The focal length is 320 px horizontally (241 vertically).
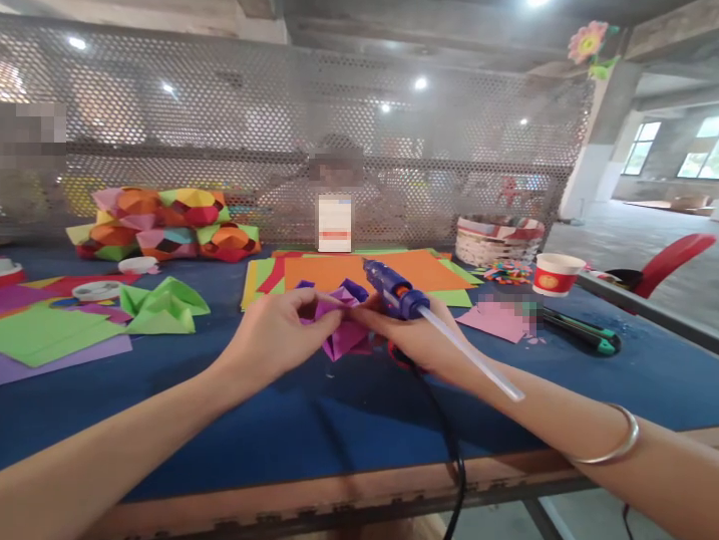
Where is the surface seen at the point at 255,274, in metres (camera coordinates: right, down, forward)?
(-0.176, 0.009, 0.563)

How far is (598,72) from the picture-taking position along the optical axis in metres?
0.559

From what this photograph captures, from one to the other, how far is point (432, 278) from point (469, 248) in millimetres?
164

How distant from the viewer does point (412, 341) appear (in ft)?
0.866

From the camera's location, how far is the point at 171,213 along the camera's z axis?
0.580 metres

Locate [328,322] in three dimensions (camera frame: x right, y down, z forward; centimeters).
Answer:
(-2.6, 6.0, 28.5)

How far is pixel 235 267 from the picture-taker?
2.044 feet

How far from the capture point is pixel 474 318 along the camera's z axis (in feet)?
1.406

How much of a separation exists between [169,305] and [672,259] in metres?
1.440

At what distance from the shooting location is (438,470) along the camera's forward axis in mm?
229

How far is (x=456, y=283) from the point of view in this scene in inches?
20.98

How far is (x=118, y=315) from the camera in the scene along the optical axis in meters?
0.433

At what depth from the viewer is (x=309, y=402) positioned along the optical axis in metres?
0.287

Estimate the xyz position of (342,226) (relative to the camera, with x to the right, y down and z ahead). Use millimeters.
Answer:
(-33, -125, 676)

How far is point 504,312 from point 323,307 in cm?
27.9

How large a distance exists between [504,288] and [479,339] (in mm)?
205

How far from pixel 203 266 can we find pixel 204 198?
0.549 feet

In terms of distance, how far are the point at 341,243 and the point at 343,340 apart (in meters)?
0.423
